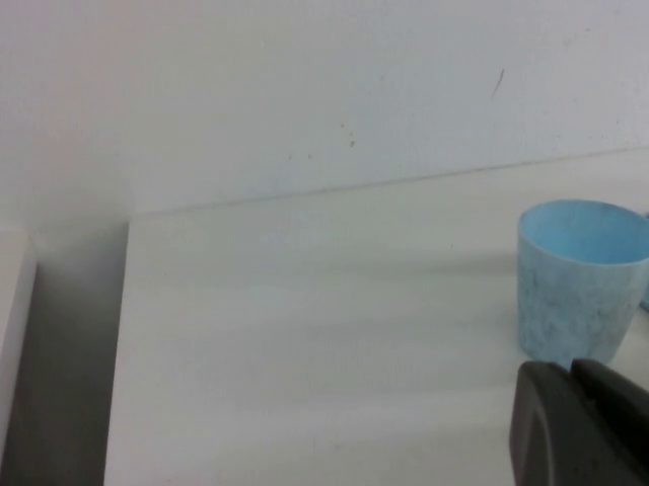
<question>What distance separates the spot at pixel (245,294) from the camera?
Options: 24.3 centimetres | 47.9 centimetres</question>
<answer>47.9 centimetres</answer>
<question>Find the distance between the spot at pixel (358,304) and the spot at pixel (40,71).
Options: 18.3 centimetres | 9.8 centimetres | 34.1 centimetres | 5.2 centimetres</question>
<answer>34.1 centimetres</answer>
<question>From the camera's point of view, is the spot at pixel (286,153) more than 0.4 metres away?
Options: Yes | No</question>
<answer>Yes</answer>
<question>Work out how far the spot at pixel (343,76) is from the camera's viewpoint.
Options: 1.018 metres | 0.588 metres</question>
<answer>0.588 metres</answer>
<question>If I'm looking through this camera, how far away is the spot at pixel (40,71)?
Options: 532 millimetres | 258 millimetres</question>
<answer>532 millimetres</answer>
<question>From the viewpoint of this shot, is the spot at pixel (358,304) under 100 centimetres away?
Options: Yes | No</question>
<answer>Yes</answer>
